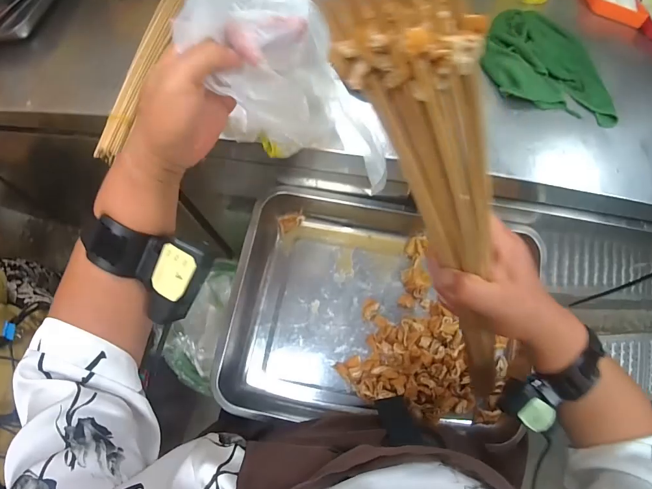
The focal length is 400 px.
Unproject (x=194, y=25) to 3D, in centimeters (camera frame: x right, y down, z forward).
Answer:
(-8.0, -13.5, 21.1)

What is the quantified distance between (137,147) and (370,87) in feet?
0.51

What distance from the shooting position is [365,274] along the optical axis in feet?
1.71

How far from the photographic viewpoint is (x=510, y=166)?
0.38 metres

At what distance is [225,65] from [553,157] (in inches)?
14.01

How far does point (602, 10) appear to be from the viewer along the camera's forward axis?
441mm

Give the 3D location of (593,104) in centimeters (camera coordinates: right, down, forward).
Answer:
(34.1, -16.0, 39.8)

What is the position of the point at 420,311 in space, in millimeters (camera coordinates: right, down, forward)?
(120, 87, 497)

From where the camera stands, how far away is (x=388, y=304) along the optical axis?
1.646ft

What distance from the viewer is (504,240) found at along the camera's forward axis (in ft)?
0.91

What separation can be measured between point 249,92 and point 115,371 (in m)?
0.23

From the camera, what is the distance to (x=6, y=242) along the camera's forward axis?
45.71 inches

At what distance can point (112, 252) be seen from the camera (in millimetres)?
247

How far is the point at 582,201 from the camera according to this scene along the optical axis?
0.41 m

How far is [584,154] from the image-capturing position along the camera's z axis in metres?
0.39
